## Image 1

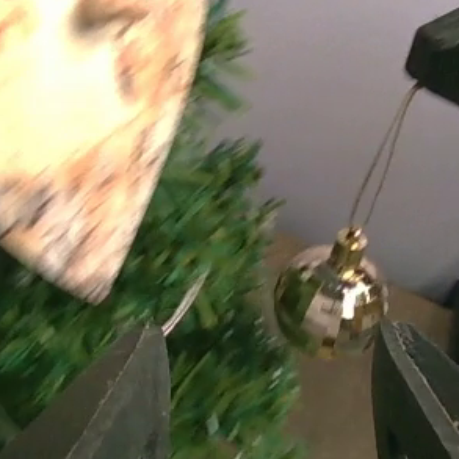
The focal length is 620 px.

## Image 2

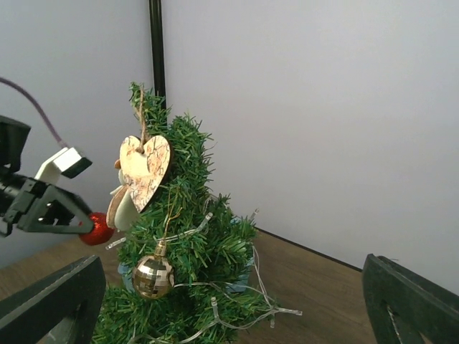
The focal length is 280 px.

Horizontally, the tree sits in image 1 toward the left.
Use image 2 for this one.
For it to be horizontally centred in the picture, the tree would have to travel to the right.
